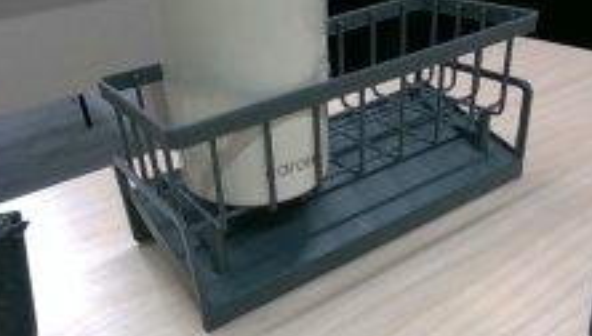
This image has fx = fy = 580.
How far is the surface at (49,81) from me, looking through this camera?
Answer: Estimated at 148 centimeters.
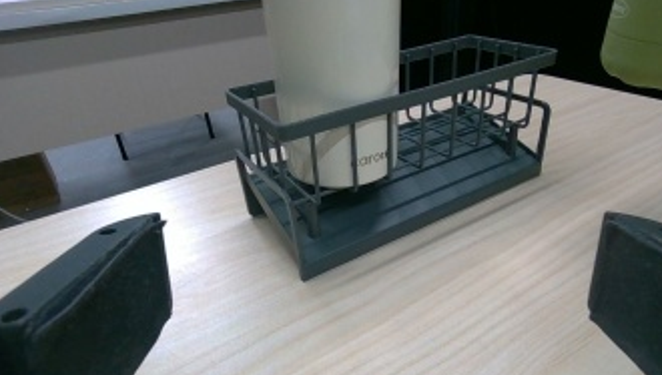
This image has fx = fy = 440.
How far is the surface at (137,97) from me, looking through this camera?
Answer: Estimated at 145 centimeters.
